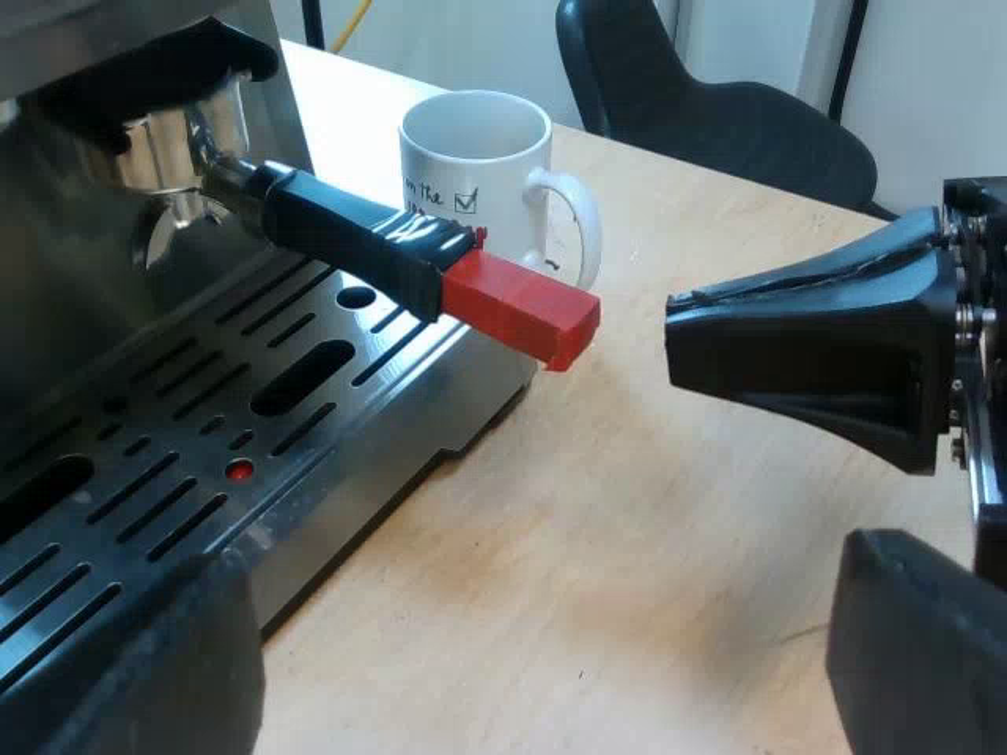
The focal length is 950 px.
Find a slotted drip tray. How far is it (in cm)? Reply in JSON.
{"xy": [257, 433], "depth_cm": 38.3}
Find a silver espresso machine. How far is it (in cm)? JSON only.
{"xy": [214, 394], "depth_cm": 40.1}
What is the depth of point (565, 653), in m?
0.377
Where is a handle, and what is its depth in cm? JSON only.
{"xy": [564, 184], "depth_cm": 48.4}
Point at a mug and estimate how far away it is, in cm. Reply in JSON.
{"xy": [494, 169], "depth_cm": 47.9}
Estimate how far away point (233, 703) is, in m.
0.111
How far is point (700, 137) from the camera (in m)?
1.108
